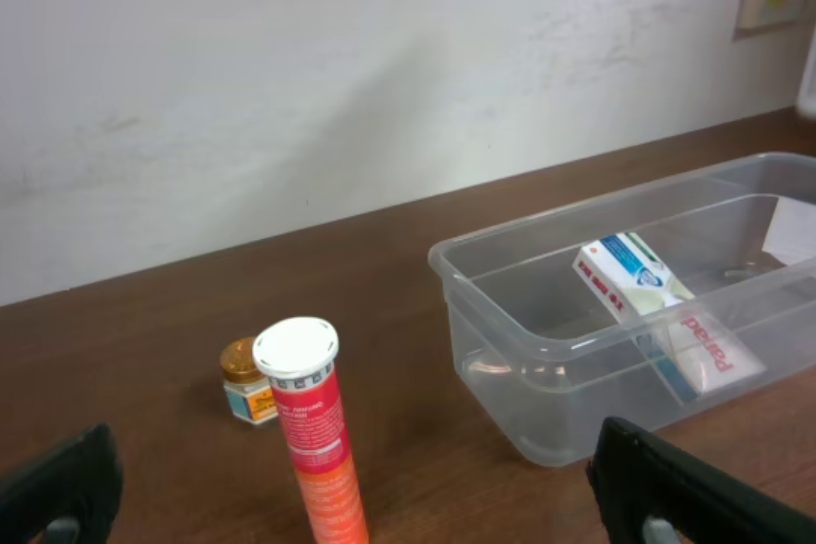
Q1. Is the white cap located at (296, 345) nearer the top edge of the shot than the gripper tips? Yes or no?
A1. yes

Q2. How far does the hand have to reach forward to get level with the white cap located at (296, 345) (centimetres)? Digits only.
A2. 8.3

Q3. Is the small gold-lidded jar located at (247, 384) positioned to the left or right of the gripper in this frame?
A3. left

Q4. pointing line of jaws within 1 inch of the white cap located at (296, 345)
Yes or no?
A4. no

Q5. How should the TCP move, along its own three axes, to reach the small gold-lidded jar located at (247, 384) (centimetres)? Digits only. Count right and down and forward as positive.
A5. [-7.7, 14.1, 19.4]

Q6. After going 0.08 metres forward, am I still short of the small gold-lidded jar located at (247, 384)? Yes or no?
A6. yes

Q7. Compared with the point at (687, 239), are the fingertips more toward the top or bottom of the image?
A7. bottom

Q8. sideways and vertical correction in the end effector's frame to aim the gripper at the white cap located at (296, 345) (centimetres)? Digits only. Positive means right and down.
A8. [-2.3, 3.3]

